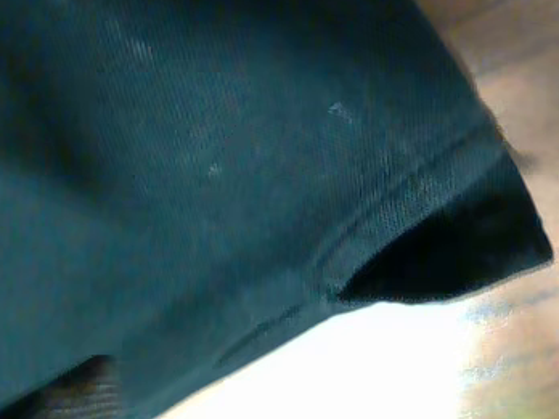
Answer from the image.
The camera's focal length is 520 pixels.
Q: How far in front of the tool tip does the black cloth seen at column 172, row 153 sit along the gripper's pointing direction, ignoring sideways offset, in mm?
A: 31 mm
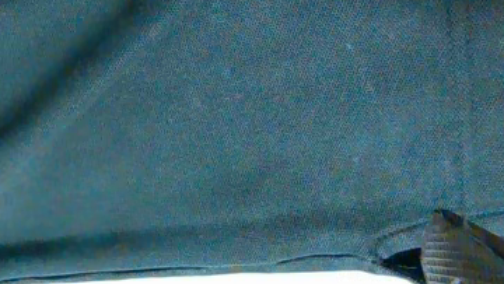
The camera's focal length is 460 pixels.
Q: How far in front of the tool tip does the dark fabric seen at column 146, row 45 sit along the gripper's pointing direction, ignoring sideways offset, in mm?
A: 75 mm
